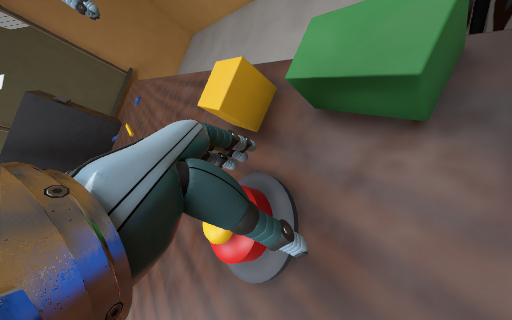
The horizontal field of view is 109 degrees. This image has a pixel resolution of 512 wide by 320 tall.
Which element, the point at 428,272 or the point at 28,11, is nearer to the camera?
the point at 428,272

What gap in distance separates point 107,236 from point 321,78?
153mm

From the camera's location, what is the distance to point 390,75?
10.7 cm

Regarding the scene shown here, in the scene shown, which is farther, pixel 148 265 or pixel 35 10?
pixel 35 10

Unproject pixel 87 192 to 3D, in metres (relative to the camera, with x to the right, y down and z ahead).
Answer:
(-0.044, 0.008, 0.048)

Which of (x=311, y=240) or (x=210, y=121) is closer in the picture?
(x=311, y=240)

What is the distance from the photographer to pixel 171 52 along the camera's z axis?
3626 millimetres

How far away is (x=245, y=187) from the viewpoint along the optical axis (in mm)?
197

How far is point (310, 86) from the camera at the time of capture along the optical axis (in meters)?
0.162

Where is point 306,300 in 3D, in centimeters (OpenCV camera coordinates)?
(4.3, 12.0, 15.9)

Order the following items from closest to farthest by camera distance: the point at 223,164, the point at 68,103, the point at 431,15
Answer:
the point at 431,15, the point at 223,164, the point at 68,103

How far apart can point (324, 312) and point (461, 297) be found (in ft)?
0.284

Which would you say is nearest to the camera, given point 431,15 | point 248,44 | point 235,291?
point 431,15

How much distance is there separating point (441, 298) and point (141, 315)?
0.460 metres

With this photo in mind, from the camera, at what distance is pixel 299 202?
0.190 m

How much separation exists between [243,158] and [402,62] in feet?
0.448

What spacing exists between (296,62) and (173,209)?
156 millimetres

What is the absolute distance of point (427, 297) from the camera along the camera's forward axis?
11.2 centimetres

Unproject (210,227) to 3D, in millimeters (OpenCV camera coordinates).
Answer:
(-43, 64, 177)

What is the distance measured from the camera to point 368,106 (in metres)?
0.151

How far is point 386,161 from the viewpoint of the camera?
0.483 feet

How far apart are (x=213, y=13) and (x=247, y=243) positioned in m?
3.539

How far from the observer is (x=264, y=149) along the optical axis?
0.248 metres
